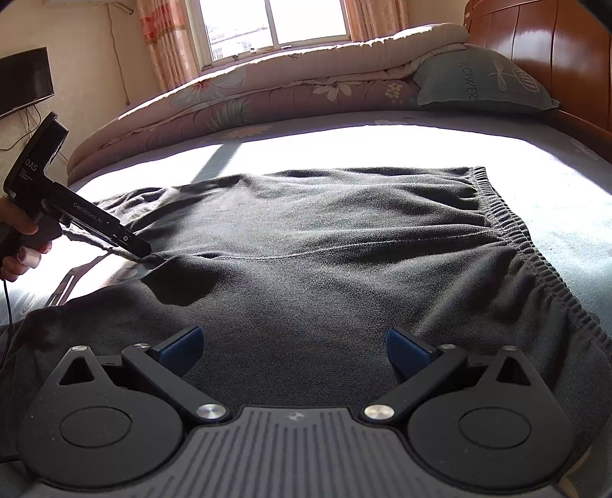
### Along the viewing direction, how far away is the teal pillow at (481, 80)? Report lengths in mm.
Its depth is about 502 millimeters.

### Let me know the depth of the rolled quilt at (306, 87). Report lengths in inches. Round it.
Maybe 30 inches.

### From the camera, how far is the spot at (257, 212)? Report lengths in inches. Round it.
Around 11 inches.

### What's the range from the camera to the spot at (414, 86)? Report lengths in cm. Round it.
Approximately 66 centimeters.

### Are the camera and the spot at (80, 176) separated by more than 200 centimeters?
No

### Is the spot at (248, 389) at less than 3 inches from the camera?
No

